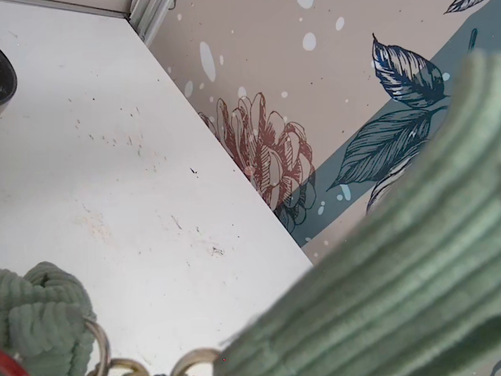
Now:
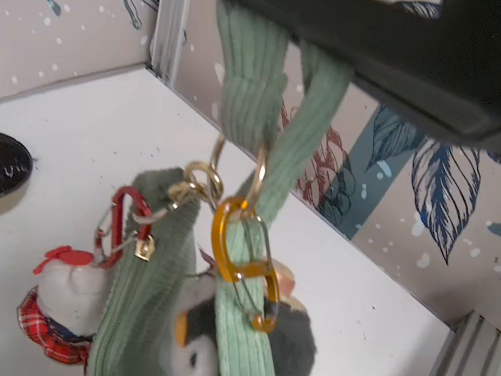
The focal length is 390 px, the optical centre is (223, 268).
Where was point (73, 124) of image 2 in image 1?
[48, 52]
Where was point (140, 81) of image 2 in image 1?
[121, 32]
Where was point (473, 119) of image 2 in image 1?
moved
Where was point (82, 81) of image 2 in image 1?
[56, 7]
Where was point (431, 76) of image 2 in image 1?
moved
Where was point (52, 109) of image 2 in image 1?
[23, 26]
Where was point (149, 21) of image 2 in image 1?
out of view
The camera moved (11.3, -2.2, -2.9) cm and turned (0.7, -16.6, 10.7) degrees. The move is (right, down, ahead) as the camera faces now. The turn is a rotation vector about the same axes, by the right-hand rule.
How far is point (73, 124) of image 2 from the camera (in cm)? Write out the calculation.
Same point in image 1: (48, 52)
Lens distortion: small, but non-square pixels can throw off triangulation
Estimated depth ≈ 61.3 cm
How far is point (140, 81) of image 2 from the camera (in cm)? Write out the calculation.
Same point in image 1: (121, 32)
Lens distortion: small, but non-square pixels can throw off triangulation
Estimated depth ≈ 74.1 cm
